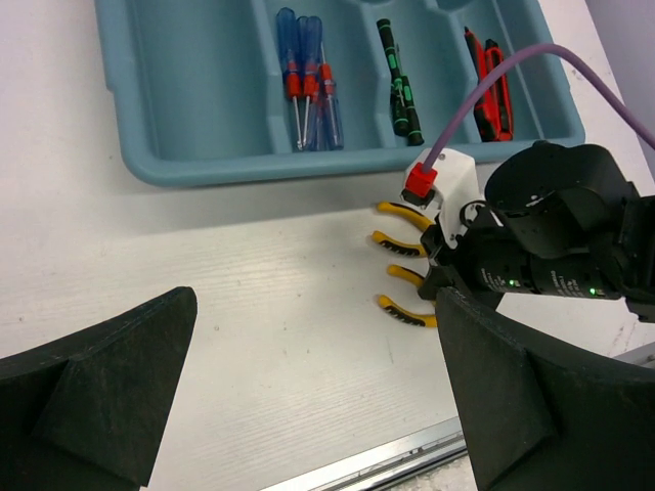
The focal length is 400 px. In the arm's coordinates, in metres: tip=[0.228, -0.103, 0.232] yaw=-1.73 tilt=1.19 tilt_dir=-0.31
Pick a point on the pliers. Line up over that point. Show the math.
Pliers: pixel (420, 220)
Spot straight below the gripper: (233, 336)
Offset right in the picture: about 0.201 m
Offset up in the picture: about 0.134 m
Picture right, in the arm's axes = (cos(yaw), sin(yaw)) = (cos(-1.73), sin(-1.73)) = (-0.159, -0.987)
Picture up, in the arm's axes = (-sin(yaw), cos(yaw)) = (0.987, -0.159)
Move = offset right * picture right + offset up * picture up = 0.201 * (-0.159, -0.987) + 0.134 * (0.987, -0.159) = (0.100, -0.220) m
Goal = tip + move = (0.228, -0.103) + (0.100, -0.220) = (0.328, -0.323) m
Length of the move = sqrt(0.100^2 + (-0.220)^2) = 0.242 m
Lined up already (within 0.02 m)? 0.242 >= 0.02, so no
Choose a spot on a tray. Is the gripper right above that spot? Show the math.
Tray: pixel (194, 74)
Spot straight below the gripper: (233, 336)
Offset right in the picture: about -0.057 m
Offset up in the picture: about 0.262 m
Picture right, in the arm's axes = (cos(yaw), sin(yaw)) = (cos(-1.73), sin(-1.73)) = (-0.159, -0.987)
Picture up, in the arm's axes = (-sin(yaw), cos(yaw)) = (0.987, -0.159)
Move = offset right * picture right + offset up * picture up = -0.057 * (-0.159, -0.987) + 0.262 * (0.987, -0.159) = (0.268, 0.015) m
Goal = tip + move = (0.228, -0.103) + (0.268, 0.015) = (0.496, -0.088) m
Length of the move = sqrt(0.268^2 + 0.015^2) = 0.268 m
Lined up (within 0.02 m)? 0.268 >= 0.02, so no
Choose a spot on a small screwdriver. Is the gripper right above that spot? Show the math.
Small screwdriver: pixel (288, 30)
Spot straight below the gripper: (233, 336)
Offset right in the picture: about 0.036 m
Offset up in the picture: about 0.336 m
Picture right, in the arm's axes = (cos(yaw), sin(yaw)) = (cos(-1.73), sin(-1.73)) = (-0.159, -0.987)
Picture up, in the arm's axes = (-sin(yaw), cos(yaw)) = (0.987, -0.159)
Move = offset right * picture right + offset up * picture up = 0.036 * (-0.159, -0.987) + 0.336 * (0.987, -0.159) = (0.326, -0.089) m
Goal = tip + move = (0.228, -0.103) + (0.326, -0.089) = (0.554, -0.192) m
Length of the move = sqrt(0.326^2 + (-0.089)^2) = 0.338 m
Lined up (within 0.02 m)? 0.338 >= 0.02, so no
